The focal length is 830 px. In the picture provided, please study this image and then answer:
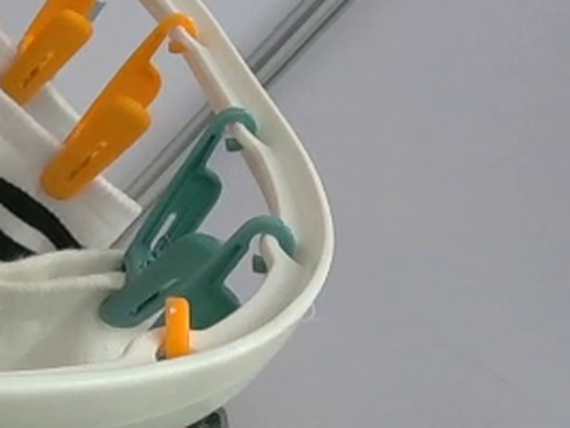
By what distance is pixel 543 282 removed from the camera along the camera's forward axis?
31.82 inches

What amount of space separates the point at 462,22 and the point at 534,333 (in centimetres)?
31.0

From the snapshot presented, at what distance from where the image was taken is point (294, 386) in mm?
900

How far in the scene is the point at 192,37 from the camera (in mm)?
262

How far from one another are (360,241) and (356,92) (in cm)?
15.6

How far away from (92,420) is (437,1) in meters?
0.836

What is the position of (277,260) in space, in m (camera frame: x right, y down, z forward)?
(-0.002, 0.010, 0.179)

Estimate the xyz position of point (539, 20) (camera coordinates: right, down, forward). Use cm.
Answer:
(23.2, -17.6, 84.4)

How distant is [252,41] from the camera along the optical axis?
0.925 m

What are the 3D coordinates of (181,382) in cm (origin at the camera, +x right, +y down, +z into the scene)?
(-1.5, 2.5, 11.9)

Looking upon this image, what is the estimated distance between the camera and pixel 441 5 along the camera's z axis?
0.888m

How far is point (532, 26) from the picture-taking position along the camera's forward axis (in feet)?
2.773

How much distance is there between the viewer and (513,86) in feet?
2.772

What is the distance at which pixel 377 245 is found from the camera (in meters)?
0.882

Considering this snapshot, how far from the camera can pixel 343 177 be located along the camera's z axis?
907mm
